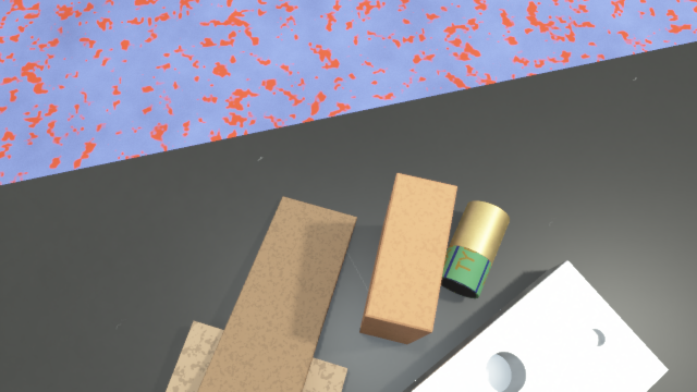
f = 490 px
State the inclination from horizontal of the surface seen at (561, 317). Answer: 0°
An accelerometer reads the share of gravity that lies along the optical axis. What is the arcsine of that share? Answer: 70°
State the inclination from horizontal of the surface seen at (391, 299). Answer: 0°
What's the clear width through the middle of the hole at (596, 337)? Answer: 0.9 cm
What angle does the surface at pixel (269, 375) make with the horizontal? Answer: 14°
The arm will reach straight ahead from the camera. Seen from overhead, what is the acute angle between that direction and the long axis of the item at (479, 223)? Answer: 25°
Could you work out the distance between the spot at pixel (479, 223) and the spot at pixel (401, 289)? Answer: 9.0 cm
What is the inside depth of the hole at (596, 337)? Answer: 0.4 cm
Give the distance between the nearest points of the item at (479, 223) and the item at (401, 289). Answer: 0.7 cm
